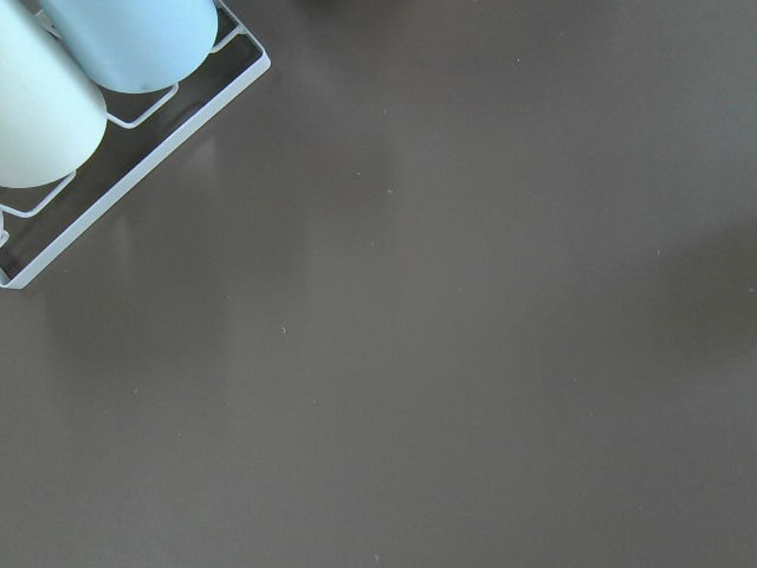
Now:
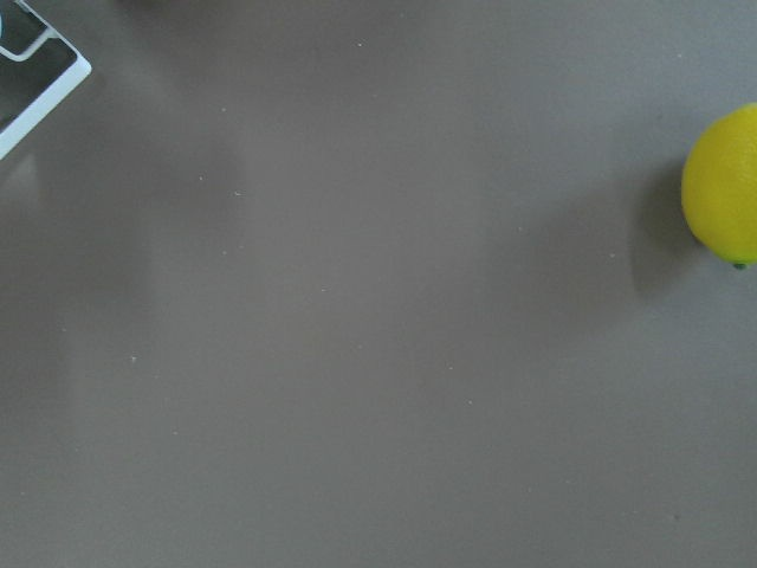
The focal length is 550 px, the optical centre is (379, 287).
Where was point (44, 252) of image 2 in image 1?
[215, 226]
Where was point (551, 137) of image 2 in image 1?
[700, 164]
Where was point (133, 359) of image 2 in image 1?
[282, 330]
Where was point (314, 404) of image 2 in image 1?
[438, 392]
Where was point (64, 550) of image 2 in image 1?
[206, 489]
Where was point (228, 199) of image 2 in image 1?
[381, 194]
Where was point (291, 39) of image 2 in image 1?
[454, 49]
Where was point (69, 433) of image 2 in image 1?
[220, 388]
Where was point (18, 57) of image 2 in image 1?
[212, 49]
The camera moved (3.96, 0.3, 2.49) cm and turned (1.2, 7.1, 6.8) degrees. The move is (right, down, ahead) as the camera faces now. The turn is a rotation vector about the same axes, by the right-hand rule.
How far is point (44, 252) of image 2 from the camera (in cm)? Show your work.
In image 1: (215, 226)
Lens distortion: small
Corrected for the turn = (215, 226) rotated by (-1.2, -7.1, -6.8) degrees = (132, 260)
Parallax in x = 132 - 44 = 88 px
Pixels from centre = 132 - 379 = -247 px
Depth = (focal length × move right - pixels from centre × move ahead) / parallax = (550 × 3.96 - (-247) × 2.49) / 88 = (2178 - (-615.03)) / 88 = 2793.03 / 88 = 31.7 cm
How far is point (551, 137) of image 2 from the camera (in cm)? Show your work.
In image 1: (700, 164)
Lens distortion: small
Corrected for the turn = (700, 164) rotated by (-1.2, -7.1, -6.8) degrees = (599, 152)
Parallax in x = 599 - 551 = 48 px
Pixels from centre = 599 - 379 = 220 px
Depth = (focal length × move right - pixels from centre × move ahead) / parallax = (550 × 3.96 - 220 × 2.49) / 48 = (2178 - 547.8) / 48 = 1630.2 / 48 = 34.0 cm
